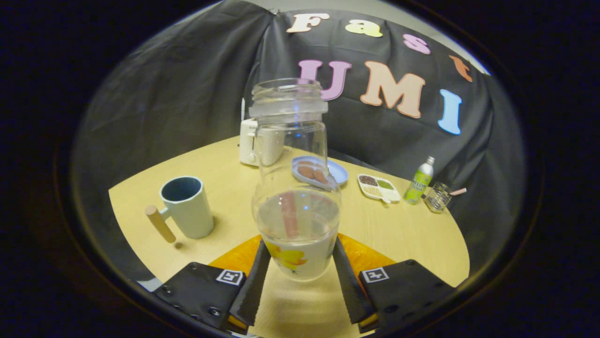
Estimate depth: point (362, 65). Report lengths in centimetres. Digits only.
55.0

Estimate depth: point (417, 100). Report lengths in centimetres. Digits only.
50.9

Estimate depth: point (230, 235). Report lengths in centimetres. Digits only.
24.1

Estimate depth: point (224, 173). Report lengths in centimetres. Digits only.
44.1

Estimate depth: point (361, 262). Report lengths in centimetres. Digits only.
8.6

